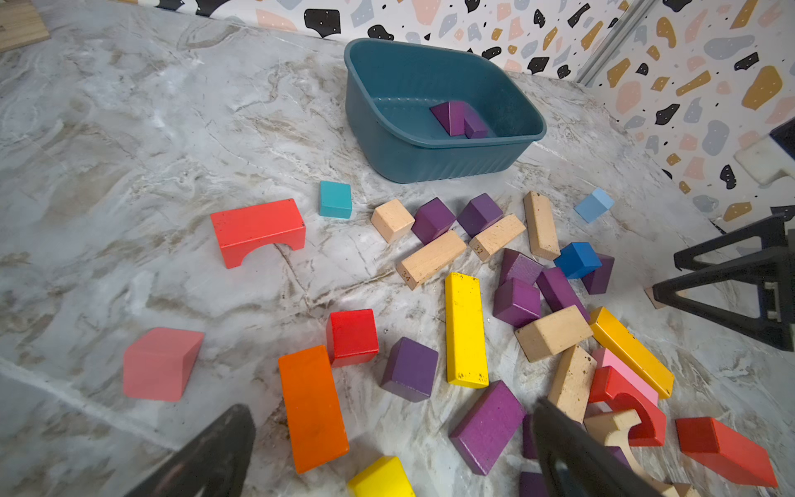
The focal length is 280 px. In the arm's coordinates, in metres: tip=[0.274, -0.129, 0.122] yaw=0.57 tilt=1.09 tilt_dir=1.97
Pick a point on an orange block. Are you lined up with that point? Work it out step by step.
Orange block: pixel (319, 437)
Going straight down, the gripper lands at: (351, 430)
Error right in the image ≈ -0.017 m
Error up in the image ≈ -0.003 m
Image right, in the arm's axes = (cos(yaw), sin(yaw)) = (cos(0.57), sin(0.57)) = (0.842, 0.540)
Image up, in the arm's axes = (-sin(yaw), cos(yaw)) = (-0.540, 0.842)
Move = error right · image right + error up · image up = -0.017 · (0.842, 0.540) + (-0.003) · (-0.540, 0.842) = (-0.013, -0.012) m
Goal = tip + move = (0.274, -0.129) + (-0.013, -0.012) = (0.261, -0.141) m
Distance to move = √((-0.013)² + (-0.012)²) = 0.018 m
Lined up (within 0.02 m)? 0.018 < 0.02, so yes
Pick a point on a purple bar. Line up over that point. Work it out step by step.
Purple bar: pixel (481, 435)
Going straight down, the gripper lands at: (351, 430)
Error right in the image ≈ 0.093 m
Error up in the image ≈ -0.001 m
Image right, in the arm's axes = (cos(yaw), sin(yaw)) = (cos(0.57), sin(0.57)) = (0.842, 0.540)
Image up, in the arm's axes = (-sin(yaw), cos(yaw)) = (-0.540, 0.842)
Move = error right · image right + error up · image up = 0.093 · (0.842, 0.540) + (-0.001) · (-0.540, 0.842) = (0.079, 0.049) m
Goal = tip + move = (0.274, -0.129) + (0.079, 0.049) = (0.353, -0.080) m
Distance to move = √(0.079² + 0.049²) = 0.093 m
Lined up before moving (within 0.02 m)? 0.093 ≥ 0.02, so no
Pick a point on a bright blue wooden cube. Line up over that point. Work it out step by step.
Bright blue wooden cube: pixel (335, 192)
Going straight down, the gripper lands at: (351, 430)
Error right in the image ≈ -0.028 m
Error up in the image ≈ 0.175 m
Image right, in the arm's axes = (cos(yaw), sin(yaw)) = (cos(0.57), sin(0.57)) = (0.842, 0.540)
Image up, in the arm's axes = (-sin(yaw), cos(yaw)) = (-0.540, 0.842)
Move = error right · image right + error up · image up = -0.028 · (0.842, 0.540) + 0.175 · (-0.540, 0.842) = (-0.118, 0.132) m
Goal = tip + move = (0.274, -0.129) + (-0.118, 0.132) = (0.156, 0.003) m
Distance to move = √((-0.118)² + 0.132²) = 0.177 m
Lined up before moving (within 0.02 m)? 0.177 ≥ 0.02, so no
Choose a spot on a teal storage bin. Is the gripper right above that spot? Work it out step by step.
Teal storage bin: pixel (404, 78)
Going straight down, the gripper lands at: (351, 430)
Error right in the image ≈ 0.038 m
Error up in the image ≈ 0.374 m
Image right, in the arm's axes = (cos(yaw), sin(yaw)) = (cos(0.57), sin(0.57)) = (0.842, 0.540)
Image up, in the arm's axes = (-sin(yaw), cos(yaw)) = (-0.540, 0.842)
Move = error right · image right + error up · image up = 0.038 · (0.842, 0.540) + 0.374 · (-0.540, 0.842) = (-0.170, 0.335) m
Goal = tip + move = (0.274, -0.129) + (-0.170, 0.335) = (0.104, 0.206) m
Distance to move = √((-0.170)² + 0.335²) = 0.376 m
Lined up (within 0.02 m)? 0.376 ≥ 0.02, so no
